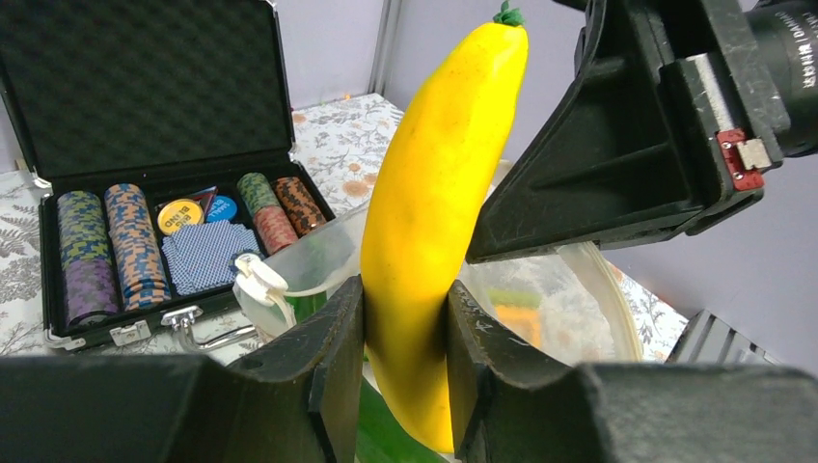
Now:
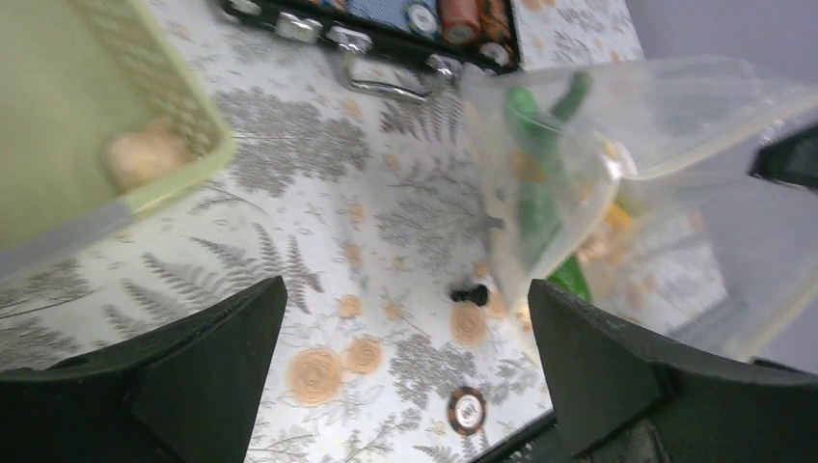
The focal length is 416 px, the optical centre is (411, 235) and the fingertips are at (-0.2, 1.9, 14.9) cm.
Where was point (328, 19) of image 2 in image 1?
[156, 312]
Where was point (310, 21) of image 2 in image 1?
[137, 323]
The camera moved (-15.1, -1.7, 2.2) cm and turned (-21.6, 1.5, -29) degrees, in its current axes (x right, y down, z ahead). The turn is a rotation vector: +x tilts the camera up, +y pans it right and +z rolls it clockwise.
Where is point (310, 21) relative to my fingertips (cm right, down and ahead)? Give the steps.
Match in image 1: (137, 323)
Lens distortion: small
Without the rotation = (137, 323) rotated by (21.6, -1.5, 29) degrees = (137, 12)
Shift in x = 137 - 310 = -173 px
Pixels from centre = 137 - 411 = -274 px
Depth = (focal length * move right - pixels from centre * move ahead) / shift = (416 * (-15.1) - (-274) * 2.2) / (-173) = (-6281.6 - (-602.8)) / (-173) = -5678.8 / (-173) = 32.8 cm
Right of the camera ≈ -8.0 cm
Down from the camera ≈ -17.1 cm
Offset = (right, down, depth) - fingertips = (-8.0, -17.1, 32.8) - (-0.2, 1.9, 14.9) = (-7.8, -19.0, 17.9) cm
Would closing now pinch that exact spot? no
